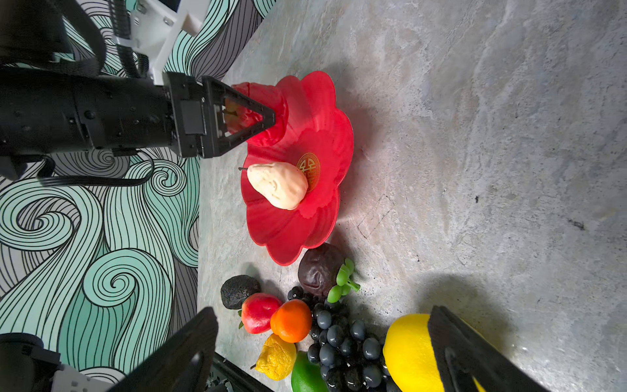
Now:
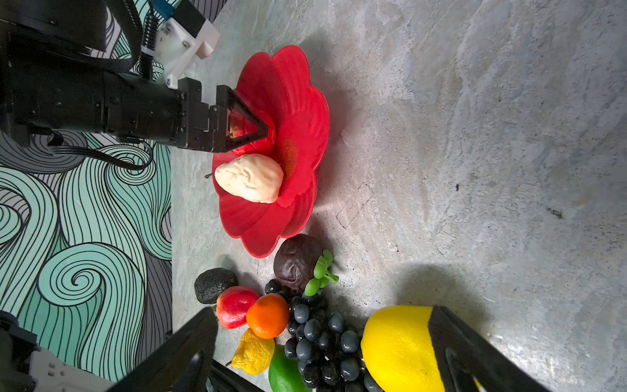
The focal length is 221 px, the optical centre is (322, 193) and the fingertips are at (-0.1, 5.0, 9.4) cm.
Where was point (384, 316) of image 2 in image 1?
[405, 322]
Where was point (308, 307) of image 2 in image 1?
[330, 313]
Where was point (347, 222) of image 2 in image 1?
[368, 232]
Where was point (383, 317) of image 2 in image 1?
[404, 323]
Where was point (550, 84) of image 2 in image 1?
[566, 101]
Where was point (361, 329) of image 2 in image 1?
[383, 337]
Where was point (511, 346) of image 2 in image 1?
[537, 358]
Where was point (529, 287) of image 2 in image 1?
[553, 298]
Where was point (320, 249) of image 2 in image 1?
[342, 257]
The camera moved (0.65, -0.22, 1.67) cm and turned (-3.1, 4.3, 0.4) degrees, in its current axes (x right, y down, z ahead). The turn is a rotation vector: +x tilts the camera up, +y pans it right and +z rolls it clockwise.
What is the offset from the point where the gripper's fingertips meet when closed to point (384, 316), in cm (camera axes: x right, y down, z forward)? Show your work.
In image 1: (405, 322)
Lens distortion: small
Corrected for the turn = (405, 322) rotated by (3.1, -4.3, -0.4) degrees = (385, 303)
Shift in y = 303 - 316 = -13 px
Pixels from centre = 303 - 193 = 110 px
Depth = (focal length × move down - pixels from centre × move ahead) / shift = (221 × (-0.22) - 110 × 1.67) / (-13) = (-48.62 - 183.7) / (-13) = -232.32 / (-13) = 17.9 cm
Right of the camera ≈ 5.0 cm
Down from the camera ≈ 9.3 cm
Offset = (right, down, depth) - fingertips = (5.0, 9.3, 17.9) - (-0.1, 5.0, 9.4) = (5.1, 4.3, 8.5) cm
Between the fingers? no
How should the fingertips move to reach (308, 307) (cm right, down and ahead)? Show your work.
In image 1: (330, 313)
Lens distortion: small
Corrected for the turn = (330, 313) rotated by (3.1, -4.3, -0.4) degrees = (314, 298)
Shift in y = 298 - 307 = -9 px, too small to triangulate
Depth ≈ 24.7 cm
Right of the camera ≈ -1.6 cm
Down from the camera ≈ 12.0 cm
Offset = (right, down, depth) - fingertips = (-1.6, 12.0, 24.7) - (-0.1, 5.0, 9.4) = (-1.5, 7.0, 15.3) cm
Between the fingers? no
